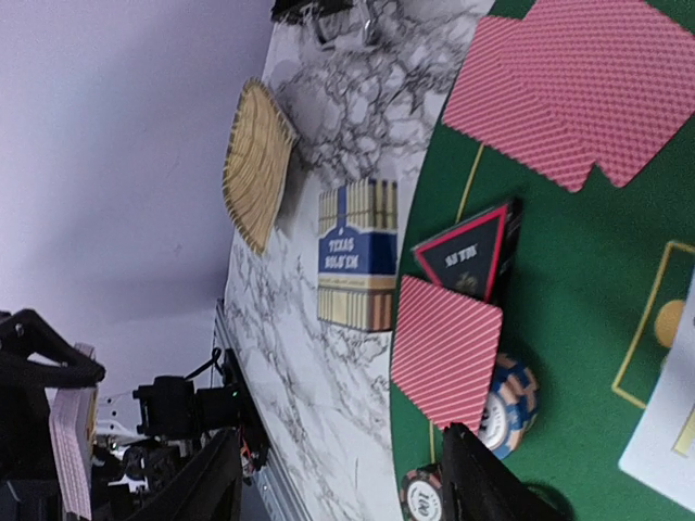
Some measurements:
Q: If this image were a map with north pointing down, which of the red card at 609,64 or the red-backed card at 447,331 would lie further north?
A: The red-backed card.
Q: Seen from behind a backlit sign showing this photo, does the red-backed card at 447,331 appear to the left or right of the red card at 609,64?
A: Right.
Q: Does moving the red card at 609,64 to the image centre require decreasing its x-coordinate?
A: Yes.
Q: Assuming identical actual sizes, which would cover more pixels: the red card at 609,64 or the red-backed card at 447,331?
A: The red card.
Q: Of the statements the red-backed card at 447,331 is nearer or the red card at 609,64 is nearer, regarding closeness to the lens, which one is an error?
A: The red-backed card is nearer.
